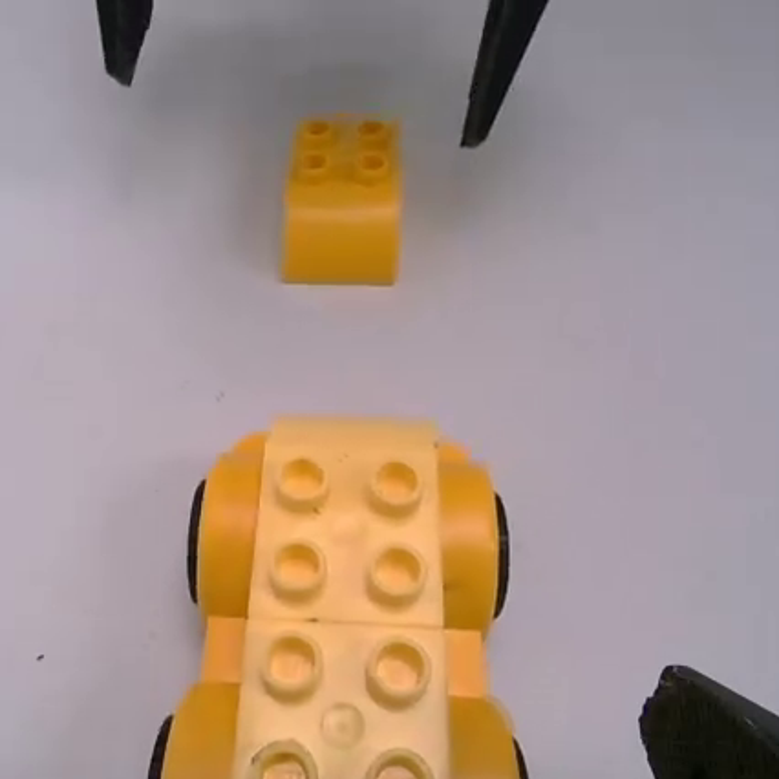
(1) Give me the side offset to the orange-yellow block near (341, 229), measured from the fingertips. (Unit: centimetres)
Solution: right: 1.2
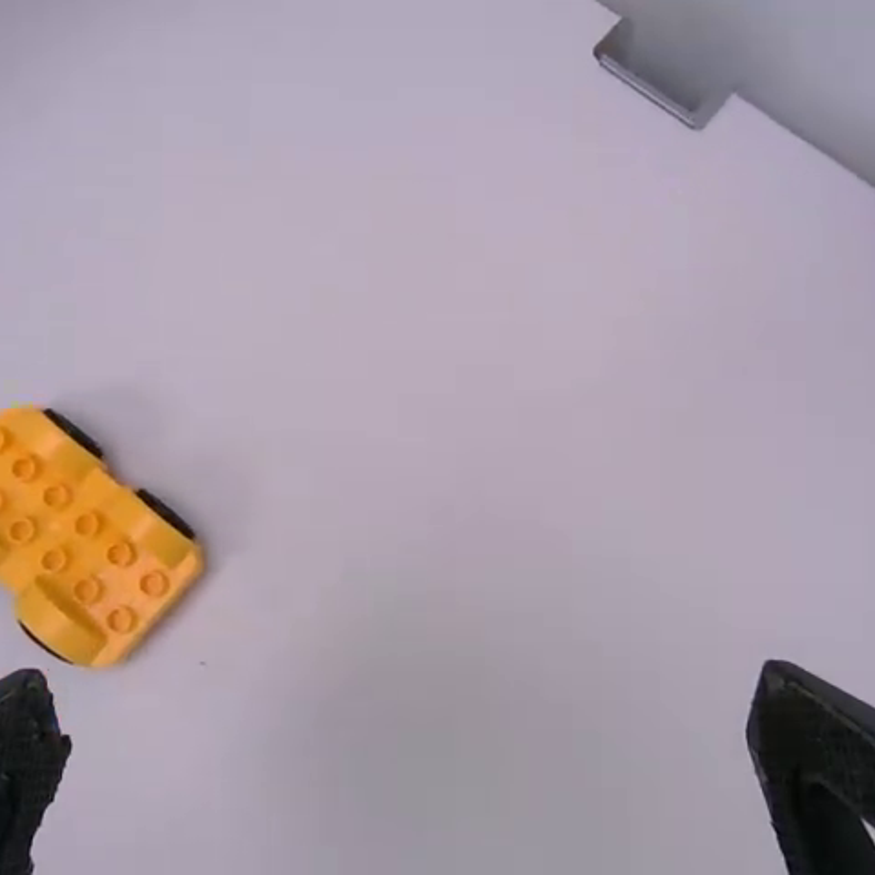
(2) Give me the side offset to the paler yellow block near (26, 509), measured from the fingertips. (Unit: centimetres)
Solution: left: 13.4
